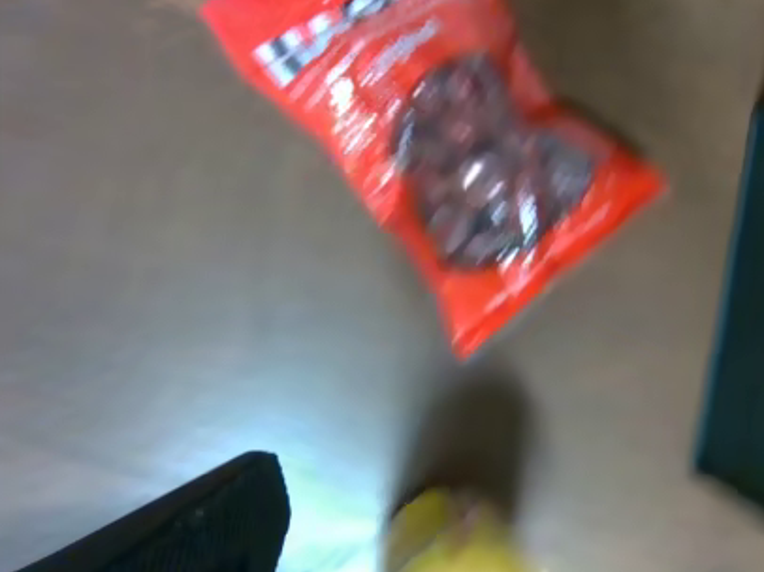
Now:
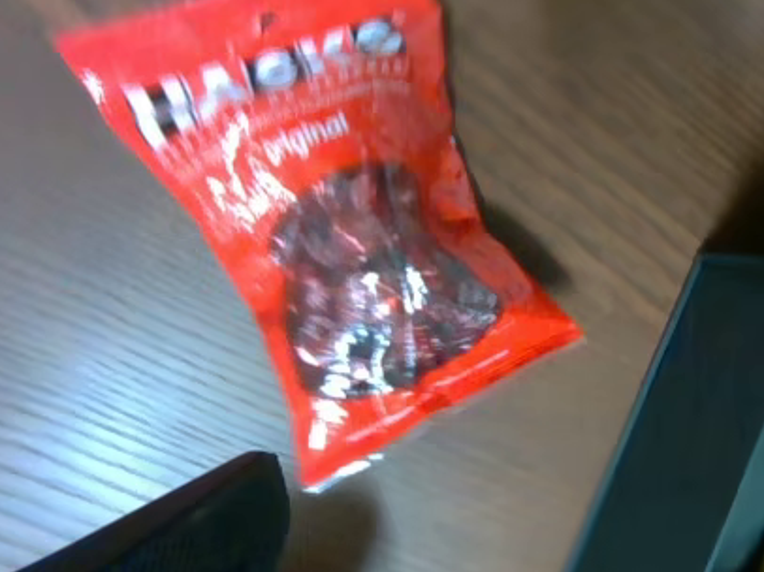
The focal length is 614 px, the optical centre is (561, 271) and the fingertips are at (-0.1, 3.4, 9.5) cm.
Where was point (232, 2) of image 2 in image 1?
out of view
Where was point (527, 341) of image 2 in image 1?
[620, 200]
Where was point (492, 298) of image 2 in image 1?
[582, 164]
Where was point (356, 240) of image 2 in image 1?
[461, 130]
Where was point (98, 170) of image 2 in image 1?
[239, 124]
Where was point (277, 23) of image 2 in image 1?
out of view
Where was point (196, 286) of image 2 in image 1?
[333, 210]
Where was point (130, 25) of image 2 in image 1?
out of view
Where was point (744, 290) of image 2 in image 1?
out of view
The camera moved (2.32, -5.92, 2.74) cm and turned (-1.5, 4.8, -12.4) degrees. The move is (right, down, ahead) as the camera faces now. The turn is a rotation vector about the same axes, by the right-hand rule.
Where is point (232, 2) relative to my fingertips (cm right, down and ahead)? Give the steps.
In image 1: out of view, so can't triangulate
Depth by eye ≈ 19.2 cm
Right of the camera = (x - centre x) × depth / focal length = (232 - 561) × 19.2 / 614 = -10.3 cm
Down from the camera = (y - centre y) × depth / focal length = (2 - 271) × 19.2 / 614 = -8.4 cm
From the fingertips = (right, down, depth) - fingertips = (-10.3, -8.4, 19.2) - (-0.1, 3.4, 9.5) = (-10.2, -11.8, 9.7) cm
Is that point where the fingertips would close? no
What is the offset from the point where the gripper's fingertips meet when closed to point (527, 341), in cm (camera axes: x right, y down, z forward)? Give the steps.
In image 1: (620, 200)
Lens distortion: small
Without the rotation = (620, 200) rotated by (1.5, -4.8, 12.4) degrees = (584, 193)
Shift in y = 193 - 341 = -148 px
Pixels from centre = 193 - 271 = -78 px
Depth = (focal length × move down - pixels from centre × move ahead) / shift = (614 × (-5.92) - (-78) × 2.74) / (-148) = (-3634.88 - (-213.72)) / (-148) = -3421.16 / (-148) = 23.1 cm
Right of the camera = (x - centre x) × depth / focal length = (527 - 561) × 23.1 / 614 = -1.3 cm
Down from the camera = (y - centre y) × depth / focal length = (341 - 271) × 23.1 / 614 = 2.6 cm
From the fingertips = (right, down, depth) - fingertips = (-1.3, 2.6, 23.1) - (-0.1, 3.4, 9.5) = (-1.2, -0.8, 13.6) cm
Is that point where the fingertips would close? no
